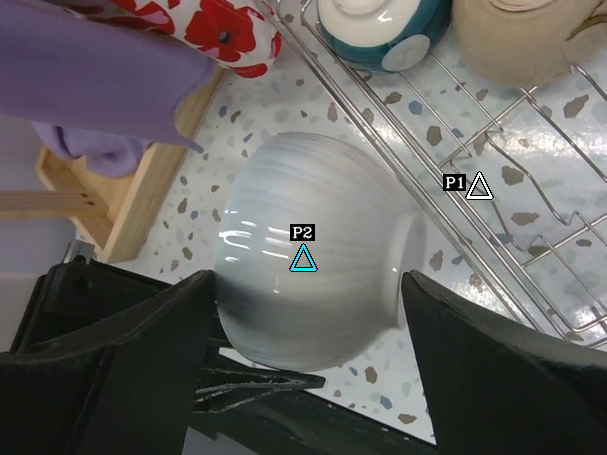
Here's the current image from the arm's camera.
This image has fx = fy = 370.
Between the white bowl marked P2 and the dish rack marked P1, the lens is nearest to the white bowl.
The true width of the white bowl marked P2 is 0.071m.
